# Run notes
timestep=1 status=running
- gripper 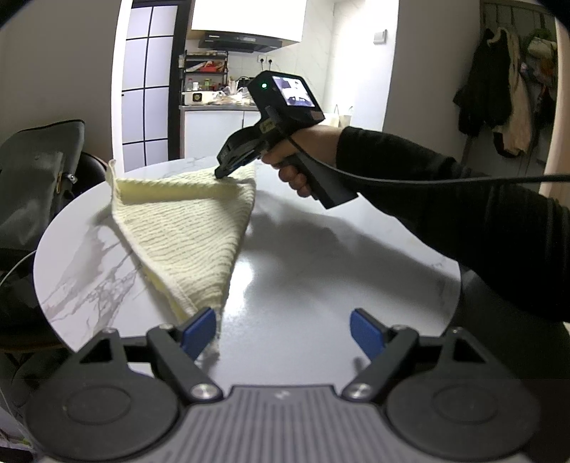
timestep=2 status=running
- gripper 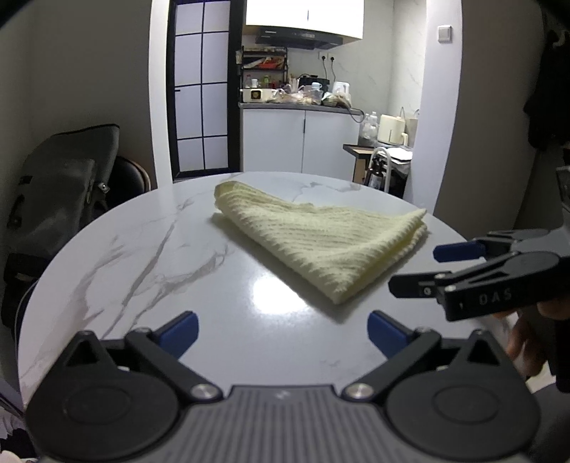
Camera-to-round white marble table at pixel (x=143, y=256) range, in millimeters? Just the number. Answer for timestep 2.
260

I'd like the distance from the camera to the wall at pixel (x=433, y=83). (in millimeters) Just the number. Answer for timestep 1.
1090

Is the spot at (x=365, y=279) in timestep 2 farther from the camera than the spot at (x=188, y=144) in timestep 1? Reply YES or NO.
NO.

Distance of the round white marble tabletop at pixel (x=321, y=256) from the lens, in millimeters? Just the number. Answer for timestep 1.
254

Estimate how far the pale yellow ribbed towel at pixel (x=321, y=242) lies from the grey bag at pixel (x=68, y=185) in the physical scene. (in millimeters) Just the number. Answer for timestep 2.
656

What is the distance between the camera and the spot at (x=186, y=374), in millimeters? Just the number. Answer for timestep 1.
67

